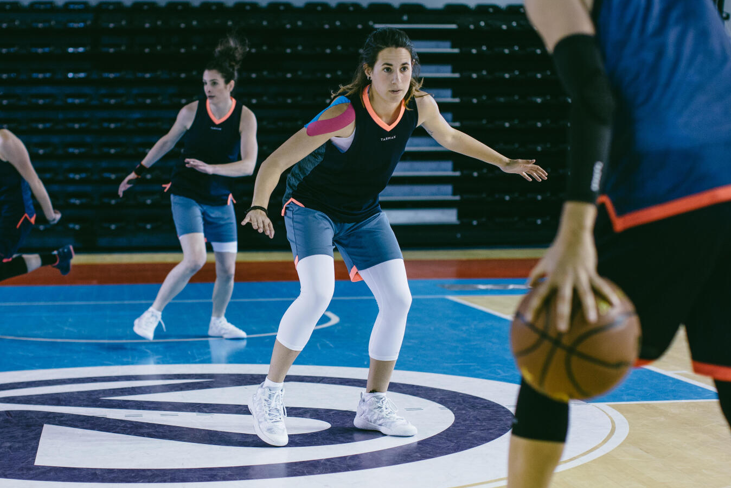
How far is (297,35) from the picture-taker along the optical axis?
1296 centimetres

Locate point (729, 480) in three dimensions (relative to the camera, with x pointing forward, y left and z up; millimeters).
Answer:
(2904, -1171, -763)

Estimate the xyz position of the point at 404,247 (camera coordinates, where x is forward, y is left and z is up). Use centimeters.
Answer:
(1296, -57, -5)

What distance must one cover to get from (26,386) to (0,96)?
9195mm

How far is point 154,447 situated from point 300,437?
1.84 ft

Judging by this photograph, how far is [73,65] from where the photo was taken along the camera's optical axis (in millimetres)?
12459

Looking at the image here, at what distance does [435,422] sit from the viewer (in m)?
3.61

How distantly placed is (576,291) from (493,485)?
136 cm

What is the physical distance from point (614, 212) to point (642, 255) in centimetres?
10

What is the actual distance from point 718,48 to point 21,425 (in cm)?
289

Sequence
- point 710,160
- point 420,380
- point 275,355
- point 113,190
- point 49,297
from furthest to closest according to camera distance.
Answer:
1. point 113,190
2. point 49,297
3. point 420,380
4. point 275,355
5. point 710,160

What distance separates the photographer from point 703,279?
1739 millimetres

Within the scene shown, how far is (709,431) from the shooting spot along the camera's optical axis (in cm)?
351

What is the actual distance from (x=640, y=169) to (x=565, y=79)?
239 mm

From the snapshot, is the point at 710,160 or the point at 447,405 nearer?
the point at 710,160

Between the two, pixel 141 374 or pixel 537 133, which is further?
pixel 537 133

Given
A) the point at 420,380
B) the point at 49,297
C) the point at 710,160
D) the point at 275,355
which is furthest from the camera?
the point at 49,297

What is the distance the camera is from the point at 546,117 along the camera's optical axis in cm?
1367

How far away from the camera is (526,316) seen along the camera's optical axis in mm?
1678

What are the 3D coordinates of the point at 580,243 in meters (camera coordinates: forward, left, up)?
(1.62, -0.39, 0.00)

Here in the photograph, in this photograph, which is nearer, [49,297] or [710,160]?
[710,160]

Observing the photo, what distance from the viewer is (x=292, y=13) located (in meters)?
12.7

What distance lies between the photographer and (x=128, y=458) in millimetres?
3033
